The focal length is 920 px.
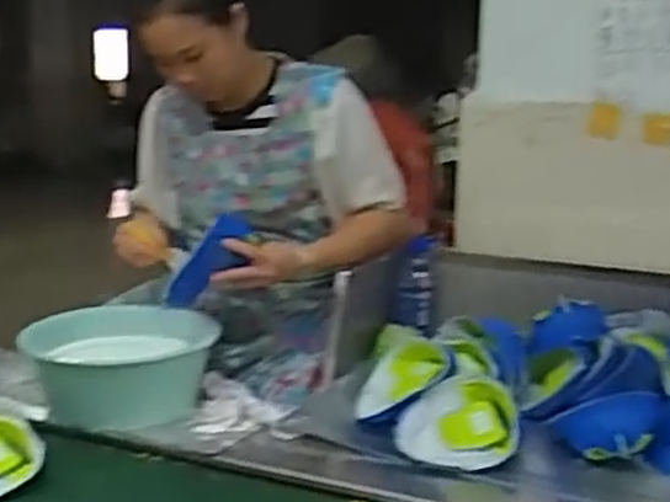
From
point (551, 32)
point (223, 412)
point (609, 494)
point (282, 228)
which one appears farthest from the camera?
point (551, 32)

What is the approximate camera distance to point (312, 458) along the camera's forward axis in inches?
52.33

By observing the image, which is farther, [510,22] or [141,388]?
[510,22]

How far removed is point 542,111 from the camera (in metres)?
1.810

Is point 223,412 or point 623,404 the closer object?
point 623,404

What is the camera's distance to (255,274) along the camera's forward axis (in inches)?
58.40

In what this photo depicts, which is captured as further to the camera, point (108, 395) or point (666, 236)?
point (666, 236)

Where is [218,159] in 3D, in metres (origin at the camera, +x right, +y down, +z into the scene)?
(-0.206, -0.162, 1.611)

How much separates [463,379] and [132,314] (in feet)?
1.963

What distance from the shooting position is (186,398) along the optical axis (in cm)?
151.3

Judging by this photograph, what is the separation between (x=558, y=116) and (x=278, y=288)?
65.2cm

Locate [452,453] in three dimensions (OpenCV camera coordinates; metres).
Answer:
(0.167, 0.288, 1.308)

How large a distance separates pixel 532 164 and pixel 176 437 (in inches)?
35.87

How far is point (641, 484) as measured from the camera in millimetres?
1230

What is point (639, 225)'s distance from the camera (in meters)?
1.759

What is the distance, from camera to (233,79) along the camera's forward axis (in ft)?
5.054

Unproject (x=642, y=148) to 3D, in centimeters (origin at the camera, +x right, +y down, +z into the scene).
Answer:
(58.2, -19.5, 175.3)

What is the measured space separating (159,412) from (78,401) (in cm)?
13.3

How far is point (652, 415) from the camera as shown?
127.7cm

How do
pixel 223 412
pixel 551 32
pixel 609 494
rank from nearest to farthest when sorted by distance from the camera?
pixel 609 494 → pixel 223 412 → pixel 551 32

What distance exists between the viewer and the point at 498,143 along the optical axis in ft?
6.115

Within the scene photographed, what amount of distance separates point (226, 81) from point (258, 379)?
0.517 meters

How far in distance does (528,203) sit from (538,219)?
4.0 cm
